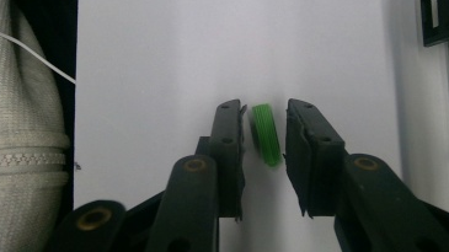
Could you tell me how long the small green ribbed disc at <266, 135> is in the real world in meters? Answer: 0.025 metres
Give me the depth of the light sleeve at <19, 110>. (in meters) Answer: 0.139 metres
